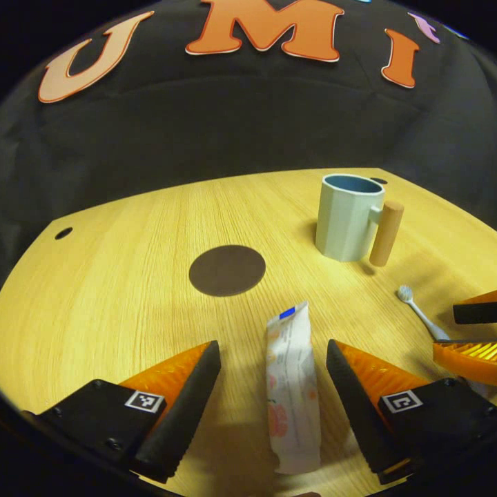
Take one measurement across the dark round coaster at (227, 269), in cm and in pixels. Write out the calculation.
Real span ≈ 9.5 cm
Edges: (189, 270), (265, 270)
Apparent span = 265 - 189 = 76 px
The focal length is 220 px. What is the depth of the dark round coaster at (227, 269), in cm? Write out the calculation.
Depth = focal length × real span / apparent span = 220 × 9.5 / 76 = 27.5 cm
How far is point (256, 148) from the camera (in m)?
0.48
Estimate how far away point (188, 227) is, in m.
0.34
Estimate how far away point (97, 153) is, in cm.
33.6
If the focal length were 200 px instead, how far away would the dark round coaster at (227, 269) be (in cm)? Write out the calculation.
Depth = focal length × real span / apparent span = 200 × 9.5 / 76 = 25.0 cm
